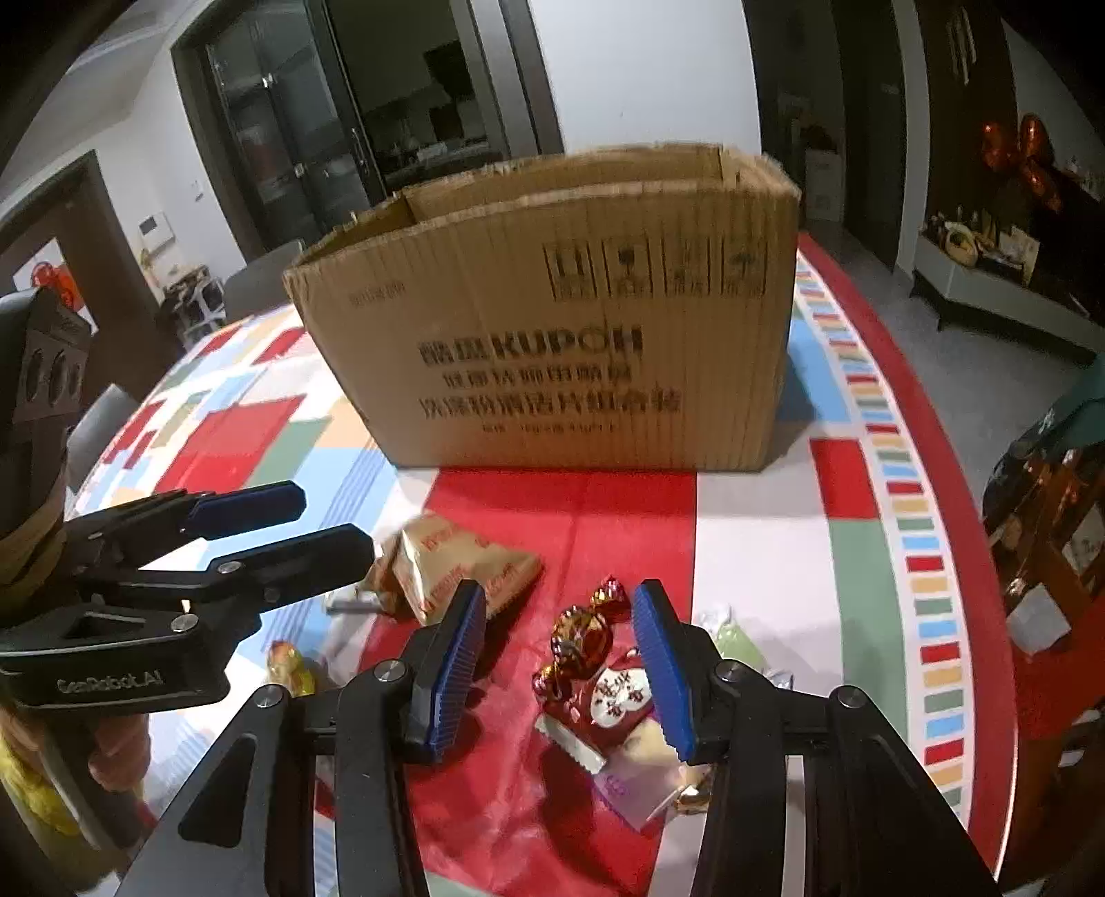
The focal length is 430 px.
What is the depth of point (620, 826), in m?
0.122
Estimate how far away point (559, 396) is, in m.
0.199
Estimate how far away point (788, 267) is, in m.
0.125
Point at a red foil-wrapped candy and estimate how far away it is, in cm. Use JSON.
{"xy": [581, 639], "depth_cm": 16.2}
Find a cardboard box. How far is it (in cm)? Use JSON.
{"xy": [592, 310], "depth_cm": 15.8}
